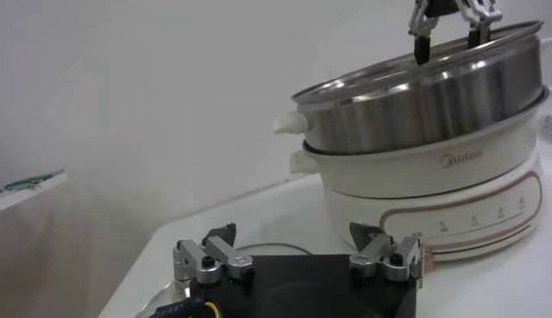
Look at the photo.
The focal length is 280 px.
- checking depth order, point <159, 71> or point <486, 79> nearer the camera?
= point <486, 79>
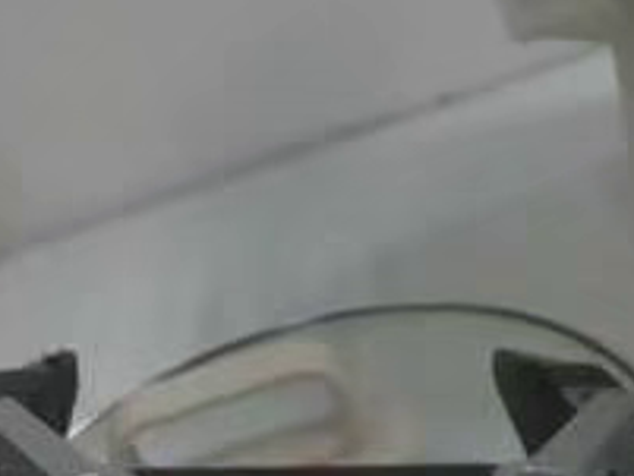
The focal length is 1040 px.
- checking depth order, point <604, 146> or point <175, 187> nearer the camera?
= point <604, 146>
